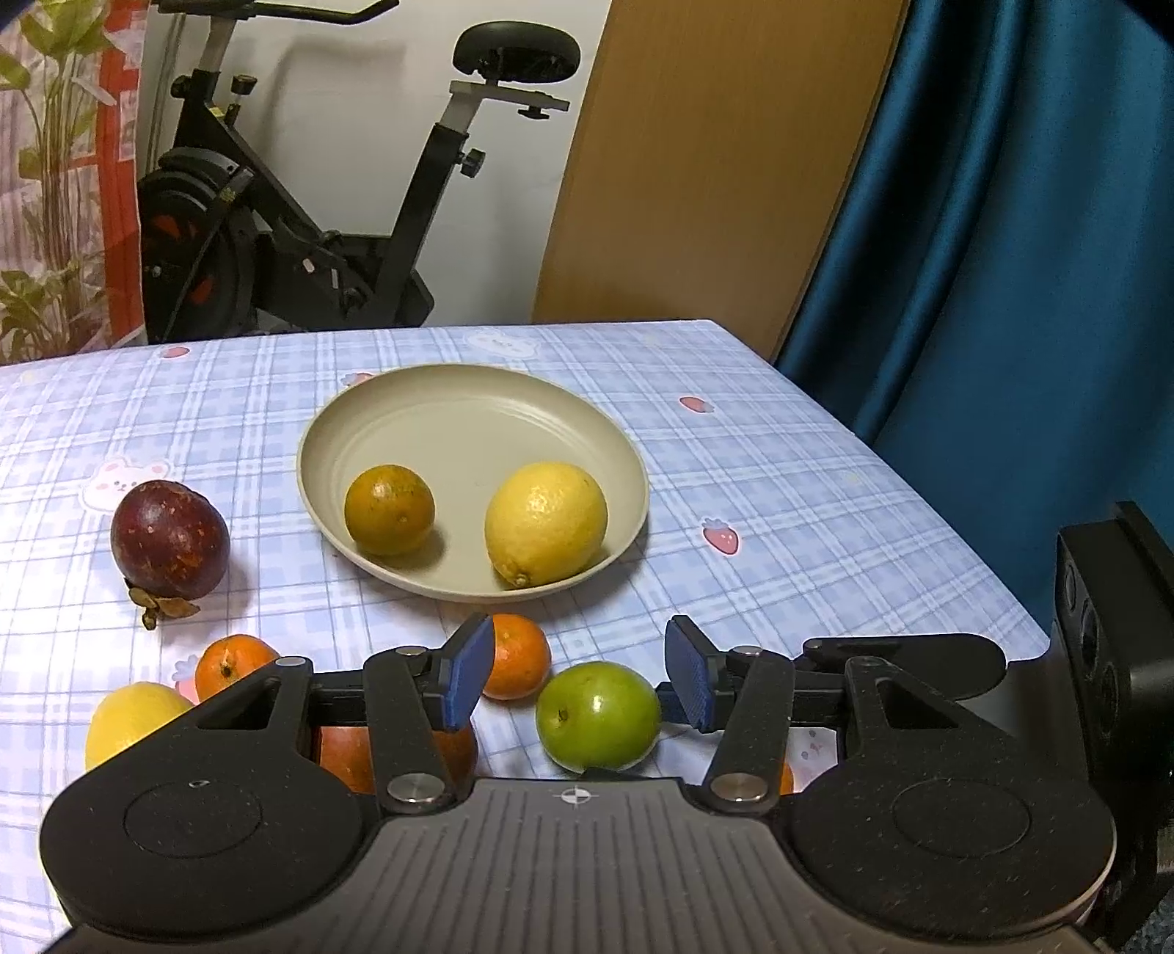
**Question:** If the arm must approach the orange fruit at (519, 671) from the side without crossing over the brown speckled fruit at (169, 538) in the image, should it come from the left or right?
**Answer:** Right

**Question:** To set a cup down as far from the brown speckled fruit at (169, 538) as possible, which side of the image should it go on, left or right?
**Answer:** Right

